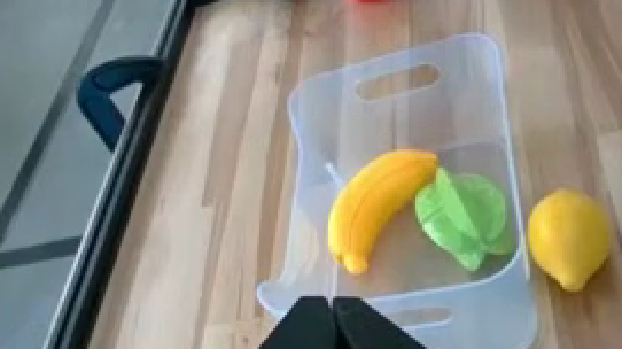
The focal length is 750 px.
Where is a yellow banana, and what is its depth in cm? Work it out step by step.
Pixel: (372, 210)
Edge pixels: (333, 257), (412, 150)
Size in pixels = √((412 − 333)² + (257 − 150)²) = 133 px
True size ≈ 8.4 cm
Distance from the camera = focal length × true size / size in pixels = 750 × 8.4 / 133 = 47.4 cm
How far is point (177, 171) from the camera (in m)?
0.644
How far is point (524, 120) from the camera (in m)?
0.510
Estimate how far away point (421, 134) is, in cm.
54.4
